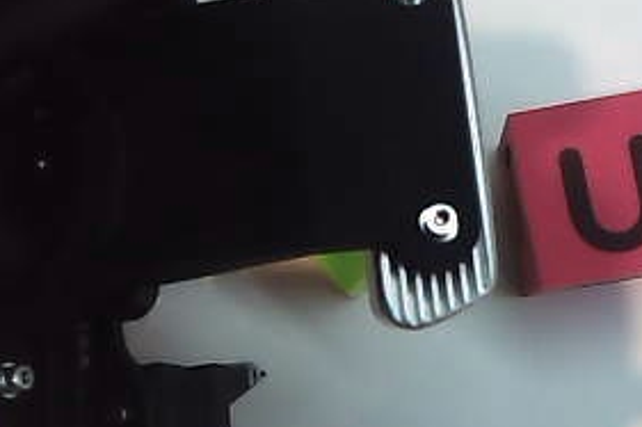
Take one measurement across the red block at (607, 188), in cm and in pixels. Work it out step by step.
Real size ≈ 5.0 cm
Edges: (593, 98), (622, 276)
Size in pixels = √((622 − 593)² + (276 − 98)²) = 180 px
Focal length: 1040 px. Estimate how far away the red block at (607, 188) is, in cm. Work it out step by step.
Distance from the camera = focal length × real size / size in pixels = 1040 × 5.0 / 180 = 28.9 cm
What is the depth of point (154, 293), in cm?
21.0
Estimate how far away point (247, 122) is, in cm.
18.4
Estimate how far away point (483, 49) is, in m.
0.34
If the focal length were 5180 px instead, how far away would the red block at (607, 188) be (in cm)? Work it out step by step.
Distance from the camera = focal length × real size / size in pixels = 5180 × 5.0 / 180 = 143.9 cm
